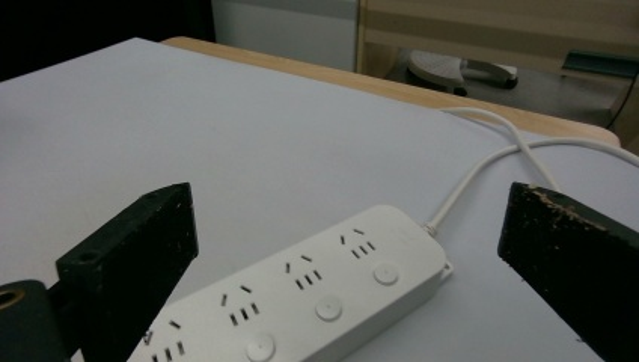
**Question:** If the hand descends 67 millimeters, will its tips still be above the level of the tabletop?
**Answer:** yes

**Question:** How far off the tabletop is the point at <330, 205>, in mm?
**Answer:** 0 millimeters

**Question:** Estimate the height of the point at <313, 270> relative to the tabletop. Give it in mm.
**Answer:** 29 millimeters

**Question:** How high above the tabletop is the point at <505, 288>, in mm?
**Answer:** 0 millimeters

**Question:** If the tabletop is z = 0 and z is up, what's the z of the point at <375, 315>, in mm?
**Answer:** 26 millimeters

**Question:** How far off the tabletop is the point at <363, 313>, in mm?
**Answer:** 29 millimeters

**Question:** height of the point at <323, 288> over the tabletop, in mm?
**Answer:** 29 millimeters

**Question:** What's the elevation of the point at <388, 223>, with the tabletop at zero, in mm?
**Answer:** 30 millimeters

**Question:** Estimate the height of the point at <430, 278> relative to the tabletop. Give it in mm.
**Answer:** 26 millimeters

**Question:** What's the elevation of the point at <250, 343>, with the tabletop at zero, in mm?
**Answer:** 30 millimeters

